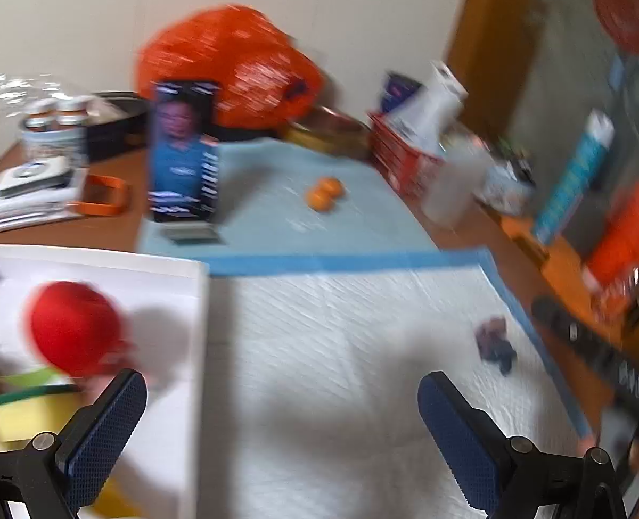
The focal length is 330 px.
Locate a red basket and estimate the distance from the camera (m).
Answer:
(402, 154), 0.533 m

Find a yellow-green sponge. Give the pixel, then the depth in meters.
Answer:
[19,410], 0.109 meters

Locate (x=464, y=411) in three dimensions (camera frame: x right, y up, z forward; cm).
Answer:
(4.3, -4.3, 8.1)

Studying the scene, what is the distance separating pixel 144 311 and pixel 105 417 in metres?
0.202

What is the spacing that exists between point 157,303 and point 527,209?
873mm

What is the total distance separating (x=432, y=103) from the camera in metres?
0.541

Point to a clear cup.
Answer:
[451, 188]

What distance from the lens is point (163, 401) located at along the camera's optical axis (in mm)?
196

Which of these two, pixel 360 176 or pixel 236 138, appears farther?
pixel 360 176

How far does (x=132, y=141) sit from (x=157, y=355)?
1.309 ft

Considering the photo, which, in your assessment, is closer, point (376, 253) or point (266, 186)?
point (376, 253)

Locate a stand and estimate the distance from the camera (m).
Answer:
(192,232), 0.330 m

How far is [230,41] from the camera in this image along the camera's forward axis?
1.353 feet

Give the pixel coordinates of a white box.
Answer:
(200, 364)

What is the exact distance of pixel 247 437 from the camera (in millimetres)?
198

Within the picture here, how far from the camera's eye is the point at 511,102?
81.6 cm

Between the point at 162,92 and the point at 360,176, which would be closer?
the point at 162,92

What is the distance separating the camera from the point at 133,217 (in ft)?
1.113

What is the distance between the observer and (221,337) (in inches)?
10.06

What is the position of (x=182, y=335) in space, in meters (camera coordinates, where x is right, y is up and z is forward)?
(-0.110, -0.060, 0.243)

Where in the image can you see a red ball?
(73, 325)

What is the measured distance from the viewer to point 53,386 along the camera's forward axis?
131mm

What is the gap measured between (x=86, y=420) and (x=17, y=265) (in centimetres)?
27.3
